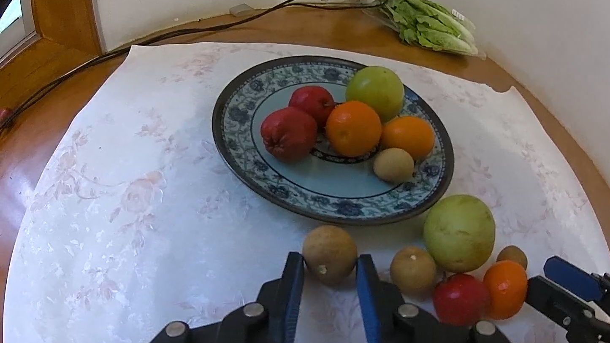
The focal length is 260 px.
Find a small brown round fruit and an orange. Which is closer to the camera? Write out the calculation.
Small brown round fruit: at (329, 249), depth ≈ 11.4 cm
Orange: at (353, 124), depth ≈ 14.9 cm
Comparison: 11.4 < 14.9
Answer: small brown round fruit
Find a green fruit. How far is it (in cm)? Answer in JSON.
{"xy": [458, 234], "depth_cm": 11.4}
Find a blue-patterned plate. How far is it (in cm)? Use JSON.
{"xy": [329, 187], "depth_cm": 15.4}
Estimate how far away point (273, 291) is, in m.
0.092
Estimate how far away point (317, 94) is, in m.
0.161
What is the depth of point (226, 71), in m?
0.221
